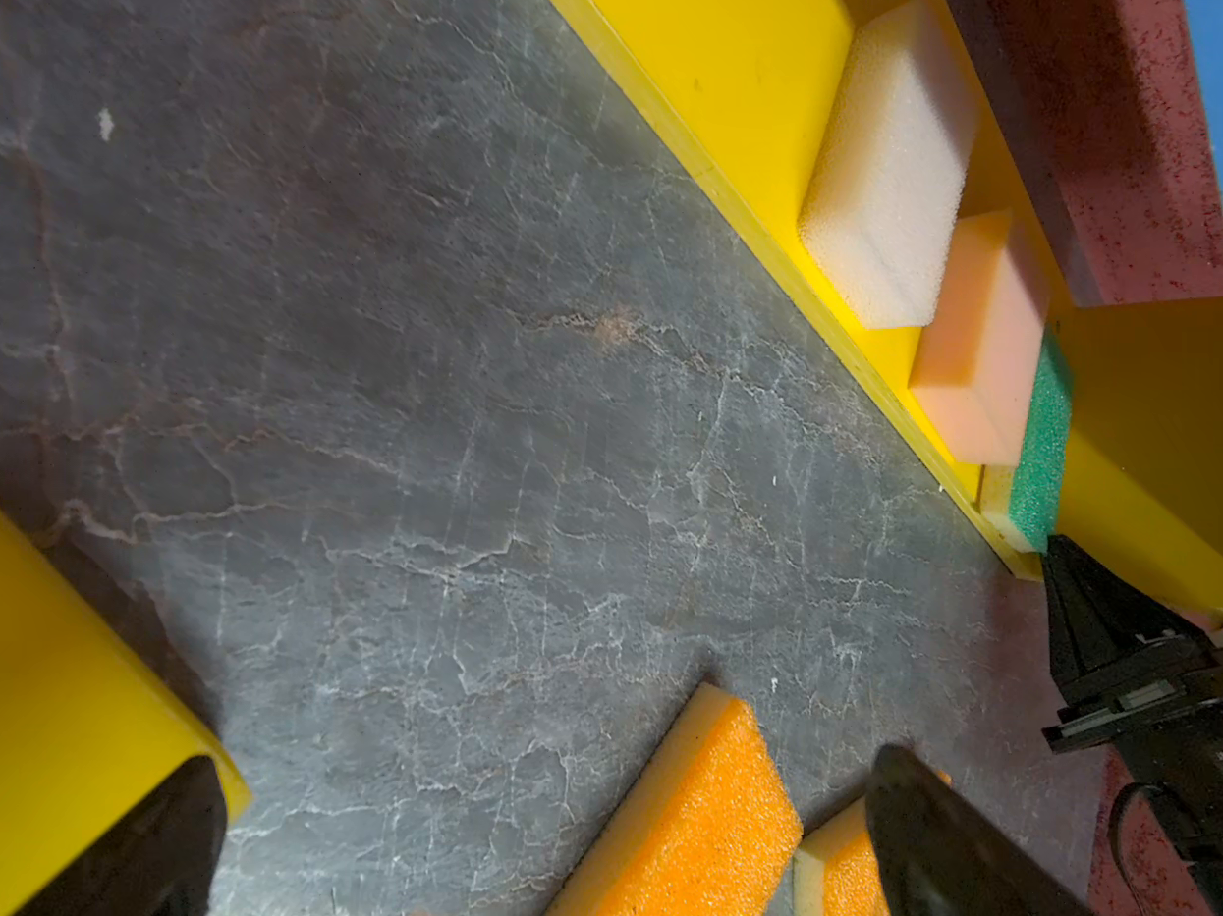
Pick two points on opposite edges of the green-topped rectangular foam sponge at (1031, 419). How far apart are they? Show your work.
Real size ~ 12.0 cm
Edge pixels: (1011, 544), (1046, 333)
Apparent size = sqrt((1046 - 1011)**2 + (544 - 333)**2) = 214 px
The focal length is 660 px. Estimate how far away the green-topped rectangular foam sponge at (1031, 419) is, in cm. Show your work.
Depth = focal length * real size / apparent size = 660 * 12.0 / 214 = 37.0 cm
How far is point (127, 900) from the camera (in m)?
0.074
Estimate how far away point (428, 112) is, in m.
0.177
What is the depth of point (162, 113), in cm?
13.9
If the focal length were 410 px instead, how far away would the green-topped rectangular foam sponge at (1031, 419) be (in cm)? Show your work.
Depth = focal length * real size / apparent size = 410 * 12.0 / 214 = 23.0 cm
